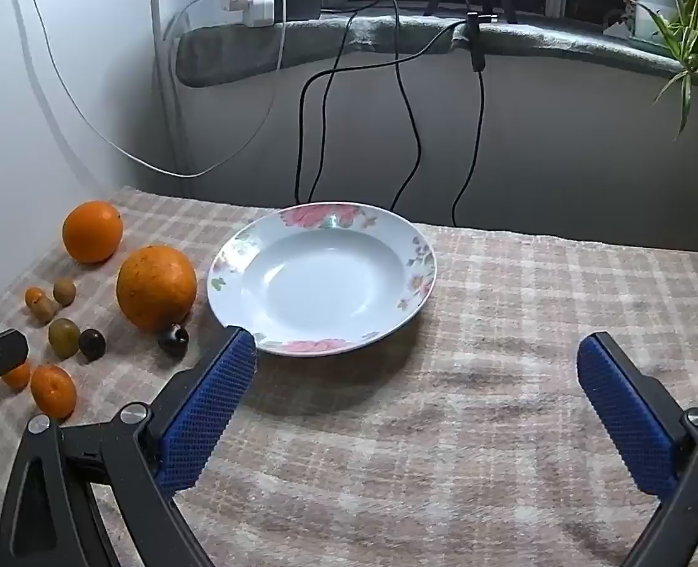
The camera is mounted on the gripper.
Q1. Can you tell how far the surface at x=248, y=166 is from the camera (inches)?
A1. 22.6 in.

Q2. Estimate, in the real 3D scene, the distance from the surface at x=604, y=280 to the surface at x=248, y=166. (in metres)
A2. 0.512 m.

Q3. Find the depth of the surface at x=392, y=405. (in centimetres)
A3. 23.8 cm.

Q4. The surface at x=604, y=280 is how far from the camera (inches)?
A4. 11.7 in.

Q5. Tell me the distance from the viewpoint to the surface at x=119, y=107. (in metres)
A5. 0.464 m.

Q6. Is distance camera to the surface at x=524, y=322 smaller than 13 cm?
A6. No.

